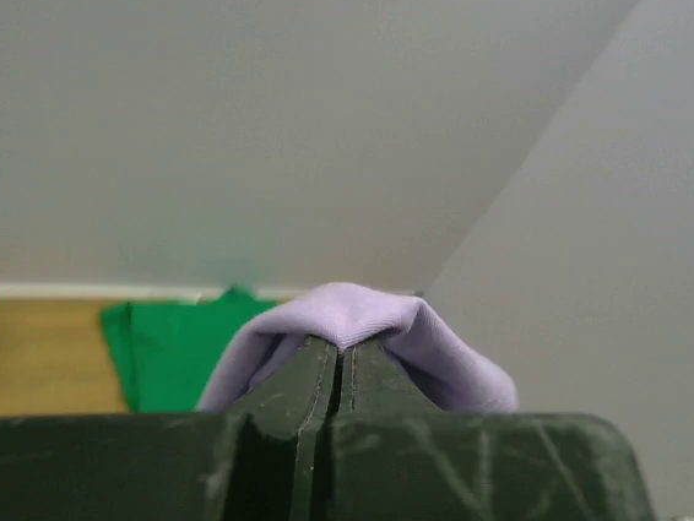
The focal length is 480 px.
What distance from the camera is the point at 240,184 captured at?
2.187 ft

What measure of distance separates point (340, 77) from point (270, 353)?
52.8 cm

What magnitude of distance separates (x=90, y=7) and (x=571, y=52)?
2.026 feet

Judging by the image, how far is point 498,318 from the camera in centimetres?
86.3

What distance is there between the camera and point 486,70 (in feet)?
2.179

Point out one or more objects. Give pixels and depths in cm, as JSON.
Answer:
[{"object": "purple cloth", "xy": [366, 319], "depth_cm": 12.6}, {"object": "green t-shirt", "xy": [167, 354], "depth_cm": 63.5}]

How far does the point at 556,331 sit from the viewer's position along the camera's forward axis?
75.9cm

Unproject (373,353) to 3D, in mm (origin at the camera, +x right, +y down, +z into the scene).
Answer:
(6, 21, 107)

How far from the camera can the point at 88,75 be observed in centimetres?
50.3

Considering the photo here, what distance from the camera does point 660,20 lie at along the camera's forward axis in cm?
64.8

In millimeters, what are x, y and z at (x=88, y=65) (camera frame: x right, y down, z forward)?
(-261, -197, 496)

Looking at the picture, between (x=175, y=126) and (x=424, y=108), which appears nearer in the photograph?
(x=175, y=126)

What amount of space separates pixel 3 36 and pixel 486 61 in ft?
1.797

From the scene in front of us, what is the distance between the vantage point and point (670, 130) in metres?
0.630

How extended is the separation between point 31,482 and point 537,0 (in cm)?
72.6

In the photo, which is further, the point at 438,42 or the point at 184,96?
the point at 438,42

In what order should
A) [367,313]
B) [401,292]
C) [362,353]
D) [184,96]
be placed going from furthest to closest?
[401,292] > [184,96] > [367,313] > [362,353]

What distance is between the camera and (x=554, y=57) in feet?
2.257
